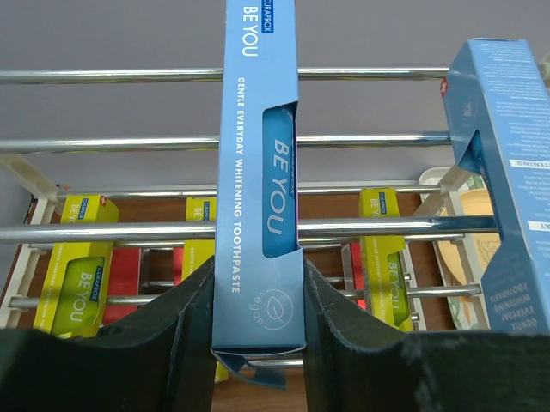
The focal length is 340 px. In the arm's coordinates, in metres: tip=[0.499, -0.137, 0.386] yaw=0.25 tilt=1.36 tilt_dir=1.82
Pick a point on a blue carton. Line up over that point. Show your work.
Blue carton: pixel (259, 285)
Where the gripper would land: (262, 264)
Error right in the picture ≈ 0.000 m
Error up in the picture ≈ -0.016 m
Picture right, in the arm's axes = (cos(yaw), sin(yaw)) = (cos(0.25), sin(0.25)) = (0.969, 0.247)
Picture up, in the arm's axes = (-sin(yaw), cos(yaw)) = (-0.247, 0.969)
Move = error right × picture right + error up × picture up = 0.000 × (0.969, 0.247) + (-0.016) × (-0.247, 0.969) = (0.004, -0.016) m
Goal = tip + move = (0.499, -0.137) + (0.004, -0.016) = (0.503, -0.153) m
Length of the move = √(0.004² + (-0.016)²) = 0.016 m
Lined up already (within 0.02 m)? 0.016 < 0.02, so yes
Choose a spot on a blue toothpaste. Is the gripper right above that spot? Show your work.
Blue toothpaste: pixel (279, 242)
Where the gripper would land: (262, 264)
Error right in the picture ≈ 0.007 m
Error up in the picture ≈ 0.000 m
Picture right, in the arm's axes = (cos(yaw), sin(yaw)) = (cos(0.25), sin(0.25)) = (0.969, 0.247)
Picture up, in the arm's axes = (-sin(yaw), cos(yaw)) = (-0.247, 0.969)
Move = error right × picture right + error up × picture up = 0.007 × (0.969, 0.247) + 0.000 × (-0.247, 0.969) = (0.007, 0.002) m
Goal = tip + move = (0.499, -0.137) + (0.007, 0.002) = (0.506, -0.135) m
Length of the move = √(0.007² + 0.002²) = 0.007 m
Lined up (within 0.02 m)? 0.007 < 0.02, so yes
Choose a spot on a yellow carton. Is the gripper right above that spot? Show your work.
Yellow carton: pixel (71, 305)
Where the gripper would land: (262, 264)
Error right in the picture ≈ -0.161 m
Error up in the picture ≈ 0.014 m (measured in the arm's xy plane; from this camera angle, the point appears below the landing spot)
Picture right, in the arm's axes = (cos(yaw), sin(yaw)) = (cos(0.25), sin(0.25)) = (0.969, 0.247)
Picture up, in the arm's axes = (-sin(yaw), cos(yaw)) = (-0.247, 0.969)
Move = error right × picture right + error up × picture up = -0.161 × (0.969, 0.247) + 0.014 × (-0.247, 0.969) = (-0.159, -0.026) m
Goal = tip + move = (0.499, -0.137) + (-0.159, -0.026) = (0.340, -0.163) m
Length of the move = √((-0.159)² + (-0.026)²) = 0.161 m
Lined up (within 0.02 m)? 0.161 ≥ 0.02, so no
